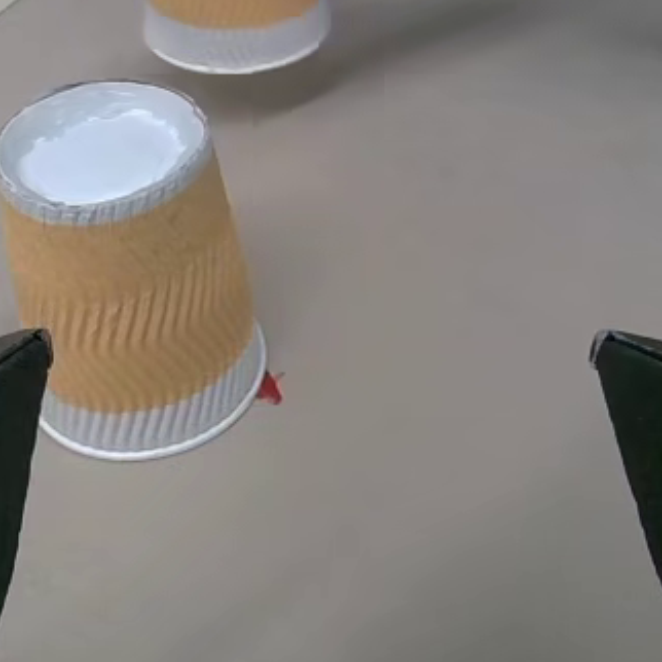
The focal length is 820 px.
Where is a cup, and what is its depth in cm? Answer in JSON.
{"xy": [122, 241], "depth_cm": 18.2}
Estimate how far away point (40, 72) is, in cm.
36.8
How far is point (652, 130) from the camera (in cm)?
31.7
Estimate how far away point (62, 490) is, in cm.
21.8
